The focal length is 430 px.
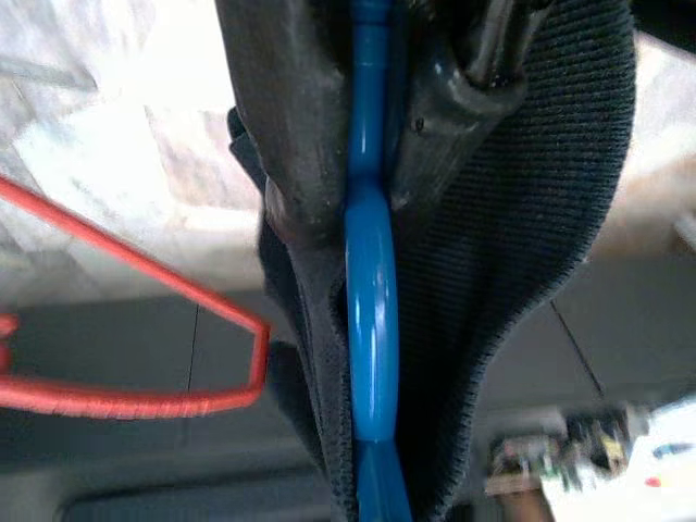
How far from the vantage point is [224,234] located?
114.3cm

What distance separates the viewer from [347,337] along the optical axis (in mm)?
79

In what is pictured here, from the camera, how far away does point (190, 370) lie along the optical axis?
847mm

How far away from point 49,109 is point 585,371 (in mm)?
1189

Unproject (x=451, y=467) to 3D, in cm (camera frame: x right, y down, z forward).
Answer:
(1.9, 3.7, 8.0)

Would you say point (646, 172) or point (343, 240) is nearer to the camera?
point (343, 240)

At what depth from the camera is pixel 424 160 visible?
0.07 m

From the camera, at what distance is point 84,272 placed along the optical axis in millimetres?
1184

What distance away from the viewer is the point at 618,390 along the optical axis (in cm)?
83.4

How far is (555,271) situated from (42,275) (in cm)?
140.7

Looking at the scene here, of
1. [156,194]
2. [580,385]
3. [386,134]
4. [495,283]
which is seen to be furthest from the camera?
[156,194]

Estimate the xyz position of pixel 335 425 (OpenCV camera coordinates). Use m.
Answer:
(-0.002, 0.030, 0.081)

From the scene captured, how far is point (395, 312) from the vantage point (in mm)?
69

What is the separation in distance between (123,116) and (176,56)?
181mm

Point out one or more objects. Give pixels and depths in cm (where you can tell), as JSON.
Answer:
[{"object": "blue hanger", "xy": [372, 326]}, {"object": "black garment", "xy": [522, 216], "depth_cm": 8.9}]

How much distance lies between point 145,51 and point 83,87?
0.492ft

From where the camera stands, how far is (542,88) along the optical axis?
84 millimetres

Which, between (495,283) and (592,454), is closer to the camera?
(495,283)
